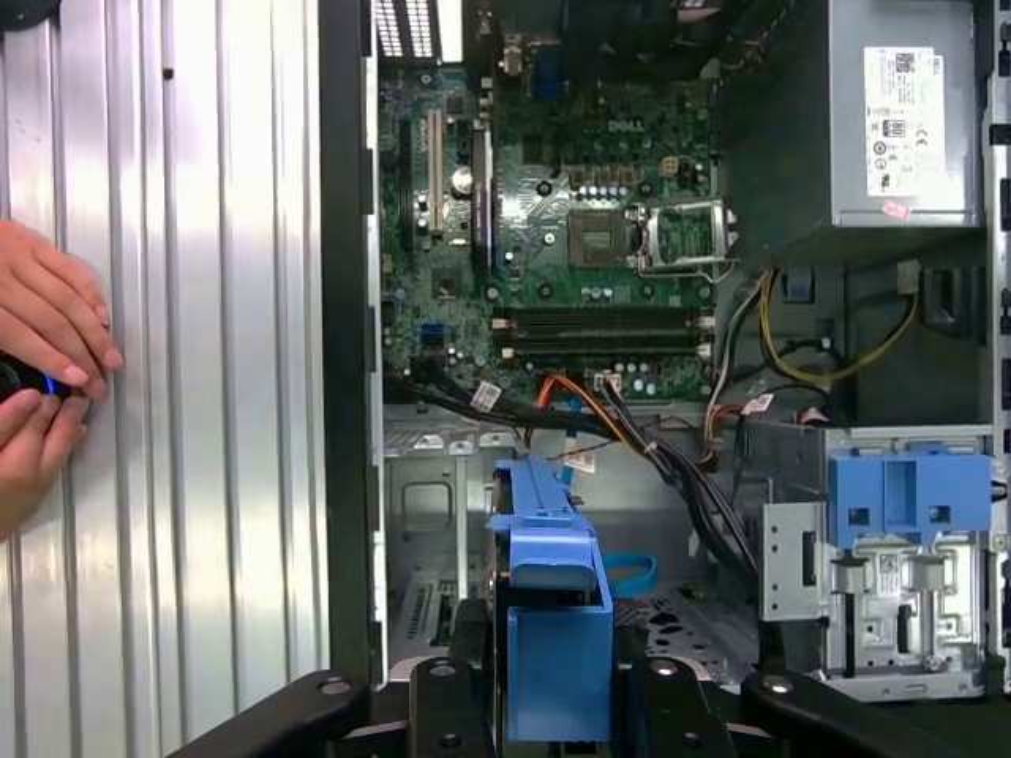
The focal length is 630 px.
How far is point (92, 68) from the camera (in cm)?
46.0
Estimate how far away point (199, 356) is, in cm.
46.6
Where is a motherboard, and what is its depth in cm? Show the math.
Pixel: (548, 217)
Endpoints: (548, 370), (552, 86)
Apparent span = √((552 − 548)² + (370 − 86)²) = 284 px
Actual span ≈ 20.7 cm
Distance = focal length × actual span ÷ apparent span = 630 × 20.7 ÷ 284 = 45.9 cm
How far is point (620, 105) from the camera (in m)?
0.46
